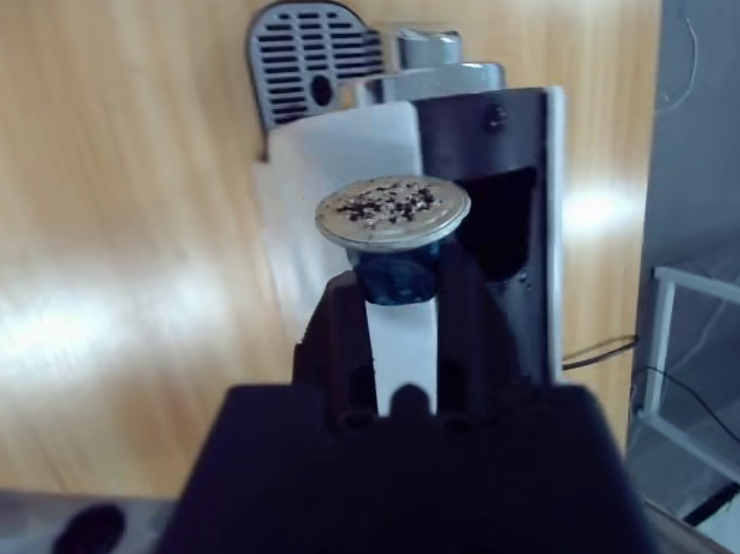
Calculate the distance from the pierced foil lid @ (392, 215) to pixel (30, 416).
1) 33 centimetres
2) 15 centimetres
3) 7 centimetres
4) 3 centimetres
1
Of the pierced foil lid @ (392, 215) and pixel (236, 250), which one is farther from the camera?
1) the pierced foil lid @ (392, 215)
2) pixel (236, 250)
2
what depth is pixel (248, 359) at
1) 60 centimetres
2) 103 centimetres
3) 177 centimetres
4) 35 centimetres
4
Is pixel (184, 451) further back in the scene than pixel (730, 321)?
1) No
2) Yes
1
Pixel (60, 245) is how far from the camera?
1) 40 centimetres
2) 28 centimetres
2
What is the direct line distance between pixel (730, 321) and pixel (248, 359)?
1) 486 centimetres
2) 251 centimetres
2
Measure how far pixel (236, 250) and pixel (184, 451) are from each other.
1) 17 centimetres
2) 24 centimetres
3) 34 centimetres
1
